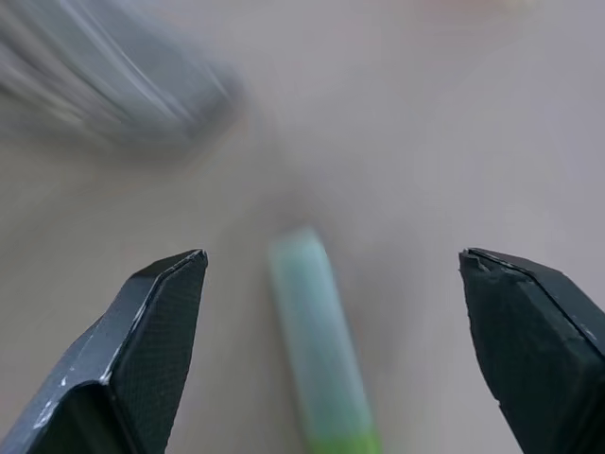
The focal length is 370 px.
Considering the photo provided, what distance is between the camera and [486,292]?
8.4cm

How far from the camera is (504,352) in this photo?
0.07 m

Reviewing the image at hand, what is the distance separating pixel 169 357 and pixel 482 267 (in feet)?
0.24

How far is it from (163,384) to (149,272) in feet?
0.07

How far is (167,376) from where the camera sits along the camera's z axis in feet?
0.23

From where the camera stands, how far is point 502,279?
77 millimetres

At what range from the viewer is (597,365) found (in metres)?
0.06

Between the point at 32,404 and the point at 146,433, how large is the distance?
1.9 cm

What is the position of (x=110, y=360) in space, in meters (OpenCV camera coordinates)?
(-0.029, 0.021, 0.057)

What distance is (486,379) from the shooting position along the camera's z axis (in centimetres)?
8.3

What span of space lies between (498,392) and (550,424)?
15 mm

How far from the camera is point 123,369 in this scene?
0.06 metres

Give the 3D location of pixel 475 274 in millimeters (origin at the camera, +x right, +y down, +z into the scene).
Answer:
(44, 12, 90)

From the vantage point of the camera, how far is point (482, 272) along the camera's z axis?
0.09m

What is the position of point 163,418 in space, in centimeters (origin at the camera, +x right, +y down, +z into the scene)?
(-2.5, 3.6, 6.9)

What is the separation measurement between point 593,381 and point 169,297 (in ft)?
0.24

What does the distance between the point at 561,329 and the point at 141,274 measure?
7.8cm

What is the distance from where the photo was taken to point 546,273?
0.07m
